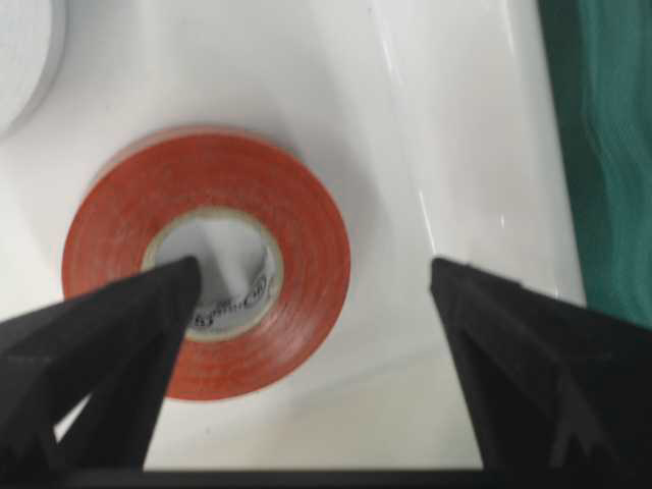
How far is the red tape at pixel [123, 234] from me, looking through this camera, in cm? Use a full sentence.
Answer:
The red tape at pixel [123, 234] appears at a camera distance of 16.9 cm.
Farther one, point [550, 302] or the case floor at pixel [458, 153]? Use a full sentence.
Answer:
In terms of distance to the camera, between point [550, 302] and the case floor at pixel [458, 153] the larger belongs to the case floor at pixel [458, 153].
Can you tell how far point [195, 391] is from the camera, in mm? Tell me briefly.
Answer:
The distance from the camera to point [195, 391] is 182 mm.
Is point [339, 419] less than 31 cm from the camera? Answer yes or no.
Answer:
Yes
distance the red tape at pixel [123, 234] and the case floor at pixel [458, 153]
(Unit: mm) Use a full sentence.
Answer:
The estimated distance from the case floor at pixel [458, 153] to the red tape at pixel [123, 234] is 94 mm.
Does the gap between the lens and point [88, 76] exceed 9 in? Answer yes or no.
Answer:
No
